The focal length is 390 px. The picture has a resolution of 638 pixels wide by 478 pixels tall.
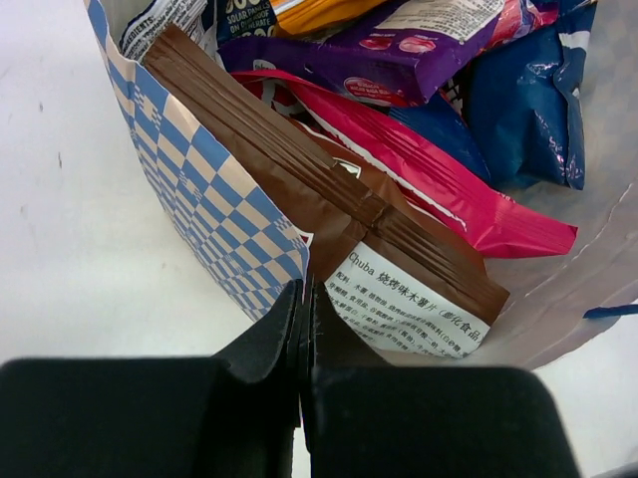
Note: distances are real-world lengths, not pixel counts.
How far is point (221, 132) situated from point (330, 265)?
0.202ft

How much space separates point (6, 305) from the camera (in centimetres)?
32.4

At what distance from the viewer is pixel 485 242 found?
17.6 cm

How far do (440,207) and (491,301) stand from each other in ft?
0.152

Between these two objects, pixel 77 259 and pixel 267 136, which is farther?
pixel 77 259

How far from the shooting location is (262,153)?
138mm

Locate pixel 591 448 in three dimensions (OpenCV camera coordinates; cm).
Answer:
(32.8, 25.5, 47.4)

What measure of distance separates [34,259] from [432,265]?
0.339 meters

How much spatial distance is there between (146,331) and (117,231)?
9.3cm

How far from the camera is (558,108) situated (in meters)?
0.219

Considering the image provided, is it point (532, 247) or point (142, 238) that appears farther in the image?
point (142, 238)

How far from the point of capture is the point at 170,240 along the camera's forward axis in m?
0.356

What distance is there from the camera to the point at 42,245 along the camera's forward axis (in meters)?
0.330

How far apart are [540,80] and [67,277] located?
38.7 centimetres

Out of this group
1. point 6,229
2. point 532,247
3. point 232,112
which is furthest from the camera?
point 6,229

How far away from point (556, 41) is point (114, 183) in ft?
1.151

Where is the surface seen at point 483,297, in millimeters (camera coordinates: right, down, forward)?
(66, 23, 162)

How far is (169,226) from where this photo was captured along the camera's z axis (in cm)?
35.6

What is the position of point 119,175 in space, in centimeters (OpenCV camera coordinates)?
(-18.5, -6.0, 34.5)

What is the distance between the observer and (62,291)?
0.334 m

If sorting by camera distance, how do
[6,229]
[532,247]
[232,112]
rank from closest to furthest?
1. [232,112]
2. [532,247]
3. [6,229]

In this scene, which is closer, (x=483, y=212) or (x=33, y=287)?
(x=483, y=212)

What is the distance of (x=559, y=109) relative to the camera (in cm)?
21.9
